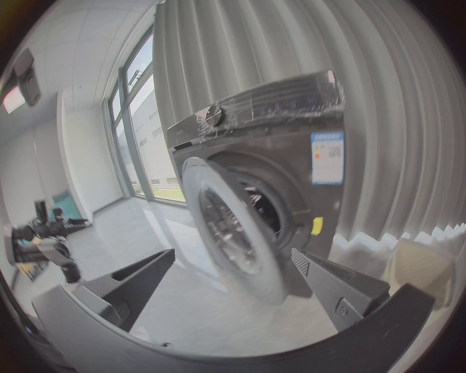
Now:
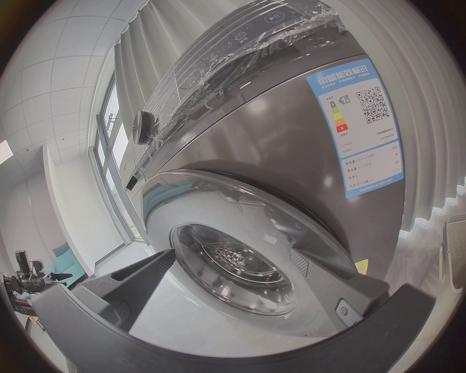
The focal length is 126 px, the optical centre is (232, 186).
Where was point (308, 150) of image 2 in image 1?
[301, 161]
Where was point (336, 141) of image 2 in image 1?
[313, 161]
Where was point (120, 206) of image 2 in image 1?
[127, 161]
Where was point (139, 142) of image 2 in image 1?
[214, 126]
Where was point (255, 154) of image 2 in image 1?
[280, 155]
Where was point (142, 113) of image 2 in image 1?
[220, 108]
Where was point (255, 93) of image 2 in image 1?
[289, 132]
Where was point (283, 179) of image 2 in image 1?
[288, 168]
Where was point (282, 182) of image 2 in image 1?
[288, 170]
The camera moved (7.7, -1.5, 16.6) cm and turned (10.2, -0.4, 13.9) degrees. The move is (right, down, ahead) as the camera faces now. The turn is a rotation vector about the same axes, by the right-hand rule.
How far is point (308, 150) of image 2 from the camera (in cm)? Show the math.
Match in image 1: (301, 161)
Lens distortion: too large to triangulate
Estimated depth ≈ 9.3 cm
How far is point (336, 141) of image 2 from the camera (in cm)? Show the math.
Match in image 1: (313, 161)
Lens distortion: too large to triangulate
Estimated depth ≈ 8.0 cm
